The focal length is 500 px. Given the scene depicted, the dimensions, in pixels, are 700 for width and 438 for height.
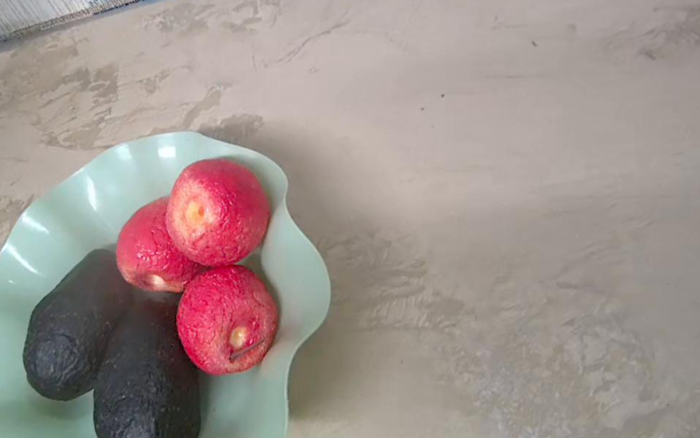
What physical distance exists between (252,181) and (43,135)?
30.6 cm

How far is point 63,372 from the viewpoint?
0.256 m

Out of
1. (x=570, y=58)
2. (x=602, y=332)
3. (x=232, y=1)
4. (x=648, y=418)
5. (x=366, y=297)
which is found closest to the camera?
(x=648, y=418)

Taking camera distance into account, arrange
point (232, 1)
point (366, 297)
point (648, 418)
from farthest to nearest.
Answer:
point (232, 1), point (366, 297), point (648, 418)

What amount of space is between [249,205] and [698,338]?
8.52 inches

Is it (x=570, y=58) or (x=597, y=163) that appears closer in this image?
(x=597, y=163)

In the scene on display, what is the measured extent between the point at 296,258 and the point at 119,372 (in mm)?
109

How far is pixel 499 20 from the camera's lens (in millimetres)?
385

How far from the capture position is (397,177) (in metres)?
0.337

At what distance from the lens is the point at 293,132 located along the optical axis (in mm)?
373

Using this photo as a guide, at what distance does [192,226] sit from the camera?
0.808ft

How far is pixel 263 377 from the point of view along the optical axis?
0.255 metres

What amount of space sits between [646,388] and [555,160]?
123 millimetres

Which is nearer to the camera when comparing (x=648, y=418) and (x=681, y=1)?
(x=648, y=418)

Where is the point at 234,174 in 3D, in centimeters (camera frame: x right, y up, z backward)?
(-6.2, 2.2, -25.7)

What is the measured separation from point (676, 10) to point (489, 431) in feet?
0.901

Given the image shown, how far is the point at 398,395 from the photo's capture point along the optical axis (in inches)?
10.74

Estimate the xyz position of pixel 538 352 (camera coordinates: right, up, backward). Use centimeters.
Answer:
(9.0, -6.2, -27.3)

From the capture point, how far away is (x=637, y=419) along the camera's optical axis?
0.254 meters

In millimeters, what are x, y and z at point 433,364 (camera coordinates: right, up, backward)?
(40, -72, -278)

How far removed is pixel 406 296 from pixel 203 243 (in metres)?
0.120

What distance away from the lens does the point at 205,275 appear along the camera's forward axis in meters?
0.262

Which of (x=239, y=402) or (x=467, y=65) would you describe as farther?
(x=467, y=65)
